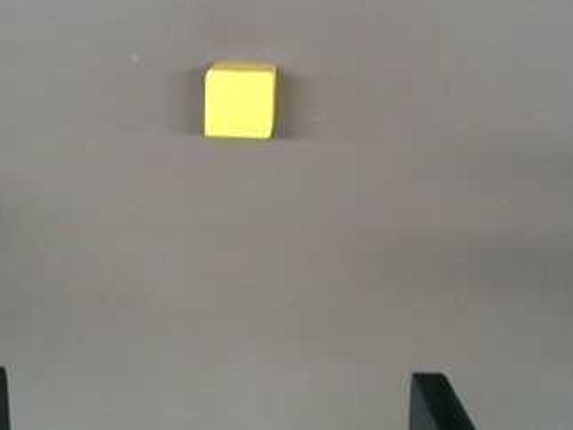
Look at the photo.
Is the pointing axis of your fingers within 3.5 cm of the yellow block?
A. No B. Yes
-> A
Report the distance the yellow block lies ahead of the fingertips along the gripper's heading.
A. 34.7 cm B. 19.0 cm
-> A
